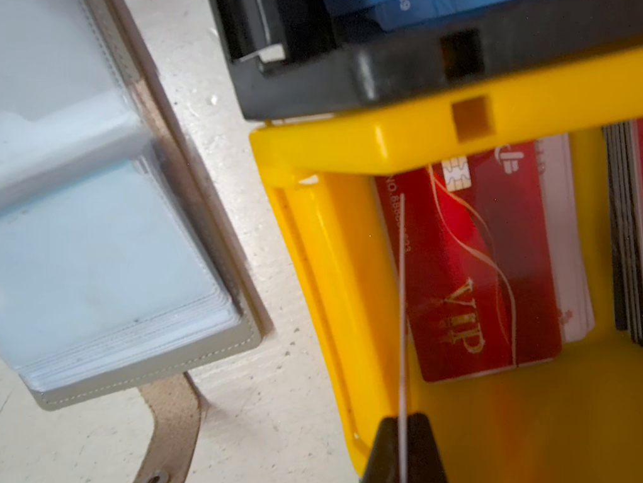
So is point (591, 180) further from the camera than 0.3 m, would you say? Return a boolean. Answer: false
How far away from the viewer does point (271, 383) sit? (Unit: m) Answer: 0.195 m
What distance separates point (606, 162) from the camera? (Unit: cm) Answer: 12.3 cm
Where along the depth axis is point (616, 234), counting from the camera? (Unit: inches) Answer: 5.2 in
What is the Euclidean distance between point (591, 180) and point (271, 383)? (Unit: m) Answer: 0.150 m
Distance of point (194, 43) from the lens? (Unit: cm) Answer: 14.9 cm
